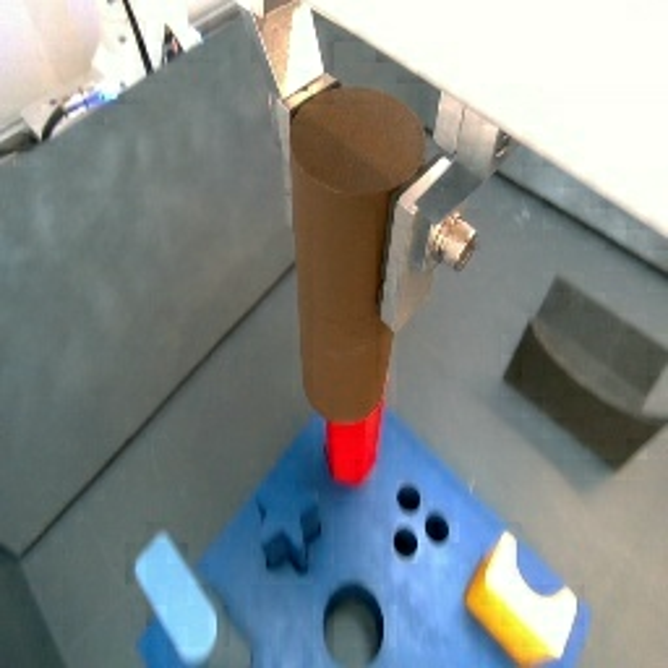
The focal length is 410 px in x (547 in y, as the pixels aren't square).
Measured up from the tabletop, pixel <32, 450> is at 1.7 inches.
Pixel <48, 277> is 4.3 inches above the tabletop.
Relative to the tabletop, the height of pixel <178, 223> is 3.3 inches.
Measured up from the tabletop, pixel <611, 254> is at 0.0 inches.
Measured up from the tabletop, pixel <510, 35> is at 13.3 inches.
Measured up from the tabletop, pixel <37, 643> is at 0.7 inches.
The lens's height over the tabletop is 14.6 inches.
